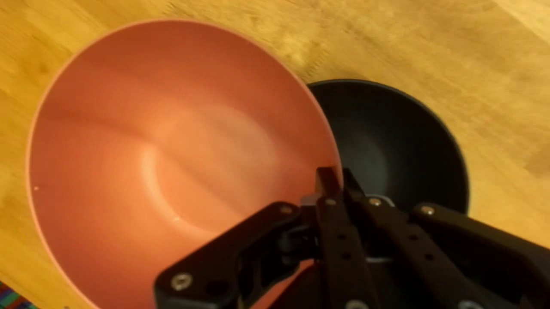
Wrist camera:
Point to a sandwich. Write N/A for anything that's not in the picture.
N/A
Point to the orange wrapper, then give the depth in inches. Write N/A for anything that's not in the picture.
N/A
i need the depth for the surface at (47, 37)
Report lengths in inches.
11.6 inches
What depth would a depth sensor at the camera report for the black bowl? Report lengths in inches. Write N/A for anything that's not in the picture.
9.9 inches
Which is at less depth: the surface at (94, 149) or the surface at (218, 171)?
the surface at (94, 149)
